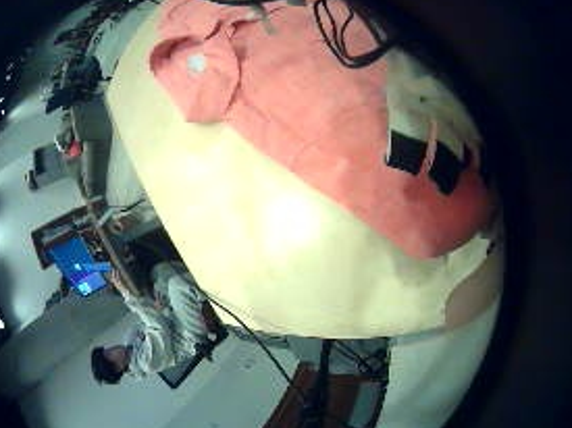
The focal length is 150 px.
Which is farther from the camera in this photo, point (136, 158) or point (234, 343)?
point (234, 343)

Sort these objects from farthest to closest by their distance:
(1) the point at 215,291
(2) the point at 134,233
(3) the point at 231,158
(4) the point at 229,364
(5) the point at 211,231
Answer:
(4) the point at 229,364 > (2) the point at 134,233 > (1) the point at 215,291 > (5) the point at 211,231 > (3) the point at 231,158

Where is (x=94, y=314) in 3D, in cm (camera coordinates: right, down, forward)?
(-217.7, 112.6, 59.6)

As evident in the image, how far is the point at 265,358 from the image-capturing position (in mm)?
1235

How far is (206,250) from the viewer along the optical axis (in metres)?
0.241

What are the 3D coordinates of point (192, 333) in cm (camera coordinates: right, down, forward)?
(-51.9, 72.7, 63.6)

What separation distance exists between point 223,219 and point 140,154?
24.7cm

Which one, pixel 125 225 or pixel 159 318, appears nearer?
pixel 159 318

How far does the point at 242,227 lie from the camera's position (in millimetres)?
202

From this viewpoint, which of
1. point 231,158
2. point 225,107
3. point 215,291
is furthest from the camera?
point 215,291

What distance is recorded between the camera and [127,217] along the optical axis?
1639 millimetres

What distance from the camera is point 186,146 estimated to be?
0.622 ft

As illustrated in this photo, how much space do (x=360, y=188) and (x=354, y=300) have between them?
0.131 meters

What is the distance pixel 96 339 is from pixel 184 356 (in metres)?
1.622

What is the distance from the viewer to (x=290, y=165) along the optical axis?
0.158 metres

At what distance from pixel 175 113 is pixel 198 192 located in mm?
130

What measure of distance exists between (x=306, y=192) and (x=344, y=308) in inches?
6.07

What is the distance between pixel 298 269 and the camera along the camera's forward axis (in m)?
0.193

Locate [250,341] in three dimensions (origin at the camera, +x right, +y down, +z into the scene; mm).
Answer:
(-311, 1531, 1454)

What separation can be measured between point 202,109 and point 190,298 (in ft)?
3.045

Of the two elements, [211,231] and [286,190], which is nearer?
[286,190]

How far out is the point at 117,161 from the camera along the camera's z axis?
4.910 feet

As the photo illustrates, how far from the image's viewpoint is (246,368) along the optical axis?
1.102m
